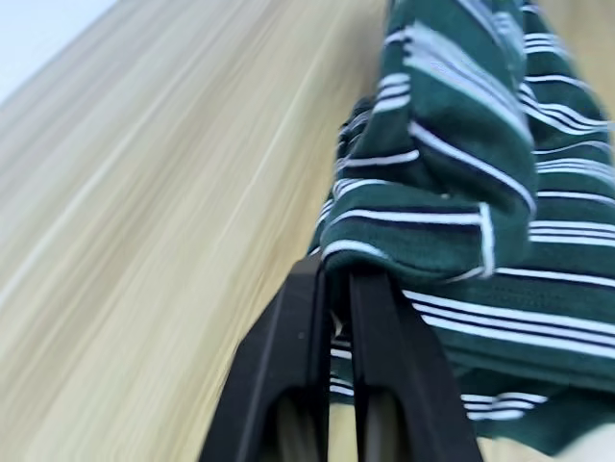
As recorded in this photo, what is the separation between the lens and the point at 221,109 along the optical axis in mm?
294

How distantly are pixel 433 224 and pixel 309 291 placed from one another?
0.132ft

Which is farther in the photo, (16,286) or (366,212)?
(16,286)

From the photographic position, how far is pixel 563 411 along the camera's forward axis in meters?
0.123

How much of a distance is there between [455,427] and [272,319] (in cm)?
3.8

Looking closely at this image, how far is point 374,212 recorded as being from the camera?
8.1 cm

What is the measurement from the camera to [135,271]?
22.2 cm

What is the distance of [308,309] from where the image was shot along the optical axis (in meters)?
0.064

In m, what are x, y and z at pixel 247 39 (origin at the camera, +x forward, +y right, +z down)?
(0.348, -0.082, -0.247)

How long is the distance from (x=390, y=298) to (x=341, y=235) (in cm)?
2.0

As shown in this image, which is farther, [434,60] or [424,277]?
[434,60]

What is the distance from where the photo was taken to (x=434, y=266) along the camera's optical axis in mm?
78

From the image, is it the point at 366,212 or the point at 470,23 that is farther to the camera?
the point at 470,23

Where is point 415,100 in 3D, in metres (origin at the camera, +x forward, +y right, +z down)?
(0.114, 0.039, -0.057)

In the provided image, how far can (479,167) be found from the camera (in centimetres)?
11.1

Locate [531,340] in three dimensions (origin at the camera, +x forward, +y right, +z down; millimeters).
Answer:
(122, 91, 39)

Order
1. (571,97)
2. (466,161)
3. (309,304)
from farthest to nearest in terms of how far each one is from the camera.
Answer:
(571,97), (466,161), (309,304)

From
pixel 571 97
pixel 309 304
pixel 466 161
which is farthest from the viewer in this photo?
pixel 571 97

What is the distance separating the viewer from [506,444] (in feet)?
0.402

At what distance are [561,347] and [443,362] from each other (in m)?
0.102

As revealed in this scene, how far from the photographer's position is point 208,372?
17.1 centimetres

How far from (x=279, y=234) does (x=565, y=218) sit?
0.169 meters

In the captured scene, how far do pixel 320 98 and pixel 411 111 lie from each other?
0.613 feet
